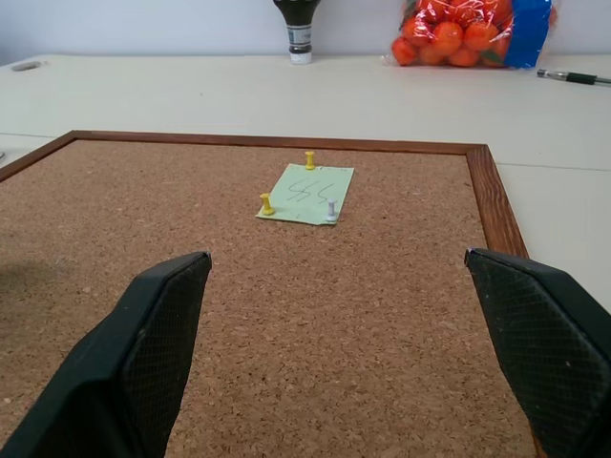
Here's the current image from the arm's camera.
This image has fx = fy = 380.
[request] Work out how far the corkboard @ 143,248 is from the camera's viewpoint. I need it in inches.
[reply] 8.3 inches
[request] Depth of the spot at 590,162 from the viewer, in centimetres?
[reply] 27.8 centimetres
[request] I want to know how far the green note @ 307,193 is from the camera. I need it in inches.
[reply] 9.8 inches
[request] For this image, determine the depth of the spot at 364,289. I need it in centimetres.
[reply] 17.5 centimetres
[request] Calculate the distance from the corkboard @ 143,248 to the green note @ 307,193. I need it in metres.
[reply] 0.106 metres
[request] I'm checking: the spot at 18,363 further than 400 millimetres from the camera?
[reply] no
